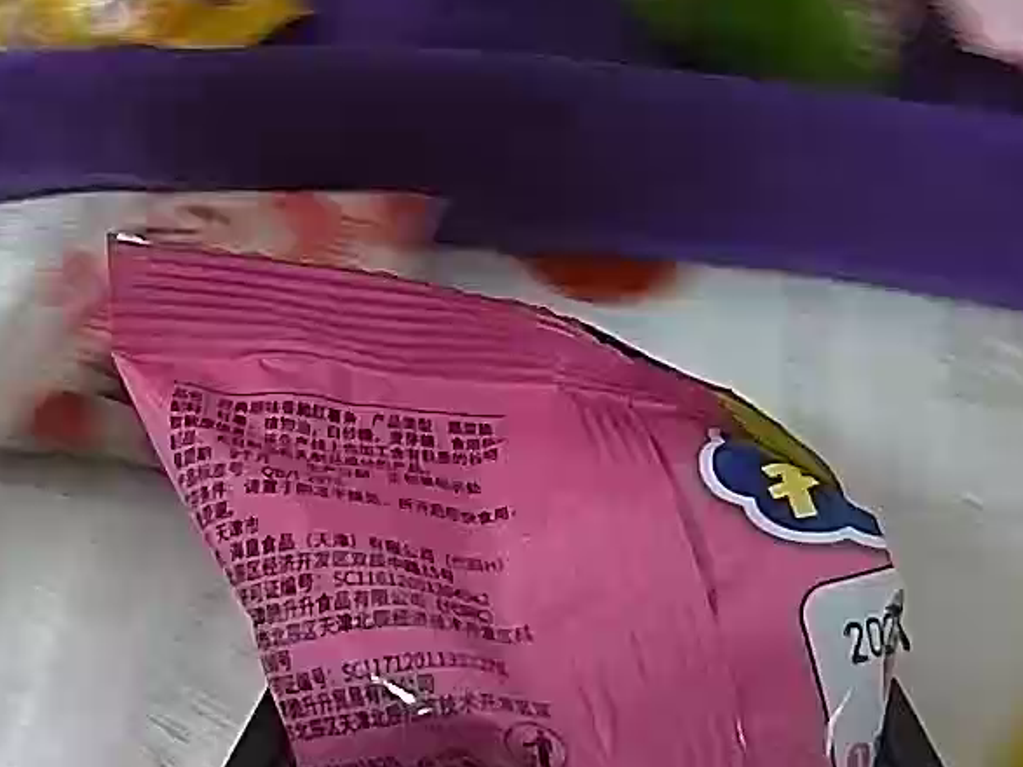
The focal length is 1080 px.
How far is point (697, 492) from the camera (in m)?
0.099
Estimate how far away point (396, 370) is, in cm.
10.7
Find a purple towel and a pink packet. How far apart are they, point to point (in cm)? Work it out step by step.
Purple towel: pixel (481, 82), depth ≈ 18.0 cm
Pink packet: pixel (579, 633), depth ≈ 9.4 cm
Offset in the image plane ≈ 8.0 cm
Depth offset = 18.0 − 9.4 = 8.6 cm
Total distance = √(offset in the image plane² + depth offset²) = √(8.0² + 8.6²) = 11.7 cm
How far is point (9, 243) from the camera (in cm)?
20.3
